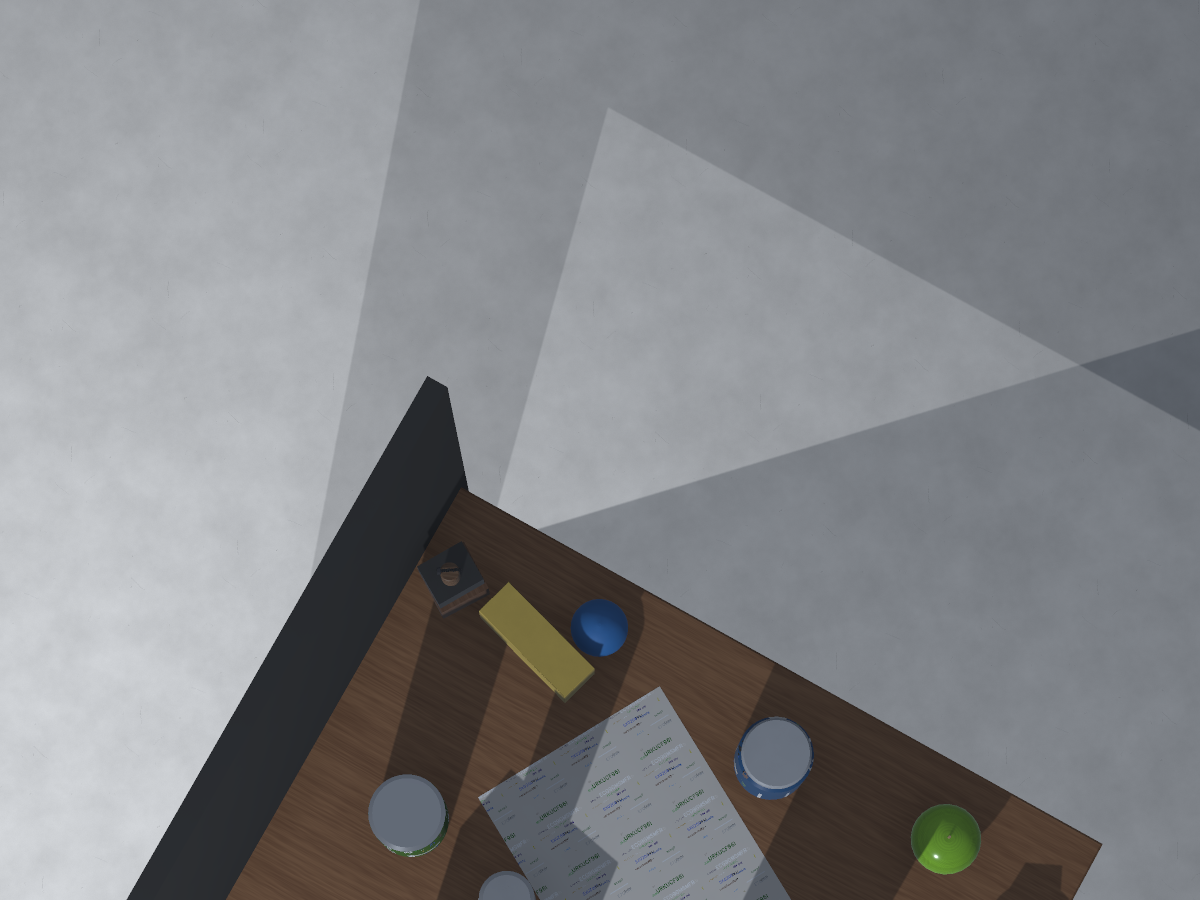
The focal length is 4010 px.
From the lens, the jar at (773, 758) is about 3.8 m away.
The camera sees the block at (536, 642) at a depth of 3.9 m.
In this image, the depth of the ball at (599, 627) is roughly 3.9 m.
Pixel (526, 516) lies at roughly 4.6 m from the camera.
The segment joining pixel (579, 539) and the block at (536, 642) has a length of 0.7 m.
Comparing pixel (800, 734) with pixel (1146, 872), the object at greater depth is pixel (1146, 872).
